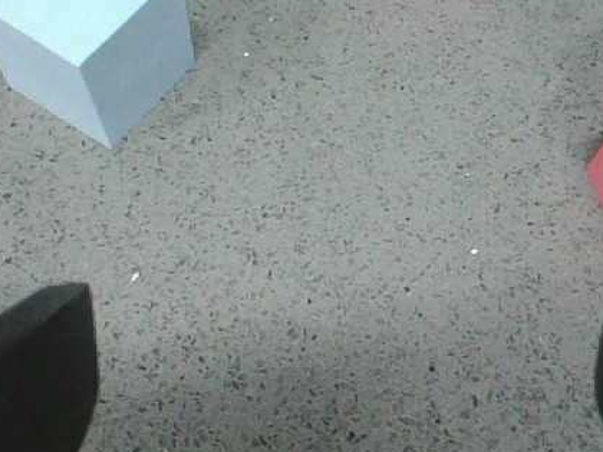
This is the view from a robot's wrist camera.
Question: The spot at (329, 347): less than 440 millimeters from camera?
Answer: Yes

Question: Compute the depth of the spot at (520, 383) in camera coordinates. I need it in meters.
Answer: 0.280 meters

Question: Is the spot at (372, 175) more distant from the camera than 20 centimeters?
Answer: Yes

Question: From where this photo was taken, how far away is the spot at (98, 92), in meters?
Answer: 0.283 meters

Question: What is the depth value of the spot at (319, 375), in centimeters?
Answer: 27.9 centimeters

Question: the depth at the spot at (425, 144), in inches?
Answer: 12.8 inches

